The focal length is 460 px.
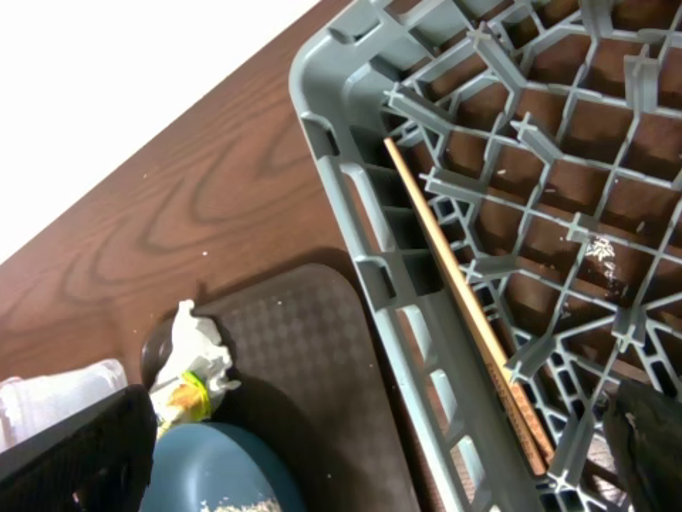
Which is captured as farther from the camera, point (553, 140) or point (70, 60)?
point (70, 60)

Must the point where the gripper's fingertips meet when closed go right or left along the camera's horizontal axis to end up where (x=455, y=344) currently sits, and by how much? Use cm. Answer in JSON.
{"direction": "right", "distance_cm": 6.6}

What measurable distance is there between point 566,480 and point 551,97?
0.751 ft

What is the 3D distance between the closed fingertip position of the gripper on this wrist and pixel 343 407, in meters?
0.305

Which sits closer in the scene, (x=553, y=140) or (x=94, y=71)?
(x=553, y=140)

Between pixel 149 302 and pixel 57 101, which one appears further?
pixel 149 302

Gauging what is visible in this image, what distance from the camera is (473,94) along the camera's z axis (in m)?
0.313

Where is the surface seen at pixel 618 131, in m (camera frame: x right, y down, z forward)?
(0.166, -0.074, 0.262)

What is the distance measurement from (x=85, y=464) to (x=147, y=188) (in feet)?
1.676

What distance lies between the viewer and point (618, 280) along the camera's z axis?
0.872 feet

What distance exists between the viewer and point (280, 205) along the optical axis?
42.6 cm

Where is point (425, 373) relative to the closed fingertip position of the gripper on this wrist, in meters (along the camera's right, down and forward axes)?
(0.040, 0.030, 0.157)

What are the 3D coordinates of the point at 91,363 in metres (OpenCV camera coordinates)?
(-0.318, 0.138, 0.613)

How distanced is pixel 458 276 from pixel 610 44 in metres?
0.166

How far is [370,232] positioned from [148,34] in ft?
0.871

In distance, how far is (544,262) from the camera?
0.289 m

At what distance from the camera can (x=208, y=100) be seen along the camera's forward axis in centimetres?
48.0

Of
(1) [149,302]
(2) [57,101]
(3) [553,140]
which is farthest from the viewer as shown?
(1) [149,302]

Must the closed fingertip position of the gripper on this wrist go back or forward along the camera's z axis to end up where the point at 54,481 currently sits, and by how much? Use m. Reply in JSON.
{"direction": "back", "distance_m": 0.024}

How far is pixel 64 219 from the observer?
25.50 inches

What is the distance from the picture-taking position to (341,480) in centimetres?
38.7

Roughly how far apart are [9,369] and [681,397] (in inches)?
34.37

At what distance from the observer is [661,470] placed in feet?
0.252

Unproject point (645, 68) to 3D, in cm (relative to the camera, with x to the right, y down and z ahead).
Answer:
(13.6, -8.4, 19.5)

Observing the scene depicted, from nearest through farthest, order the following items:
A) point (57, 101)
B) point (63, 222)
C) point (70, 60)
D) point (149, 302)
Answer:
point (70, 60) < point (57, 101) < point (149, 302) < point (63, 222)

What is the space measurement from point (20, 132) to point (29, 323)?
0.364 metres

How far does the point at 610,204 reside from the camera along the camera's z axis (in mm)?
266
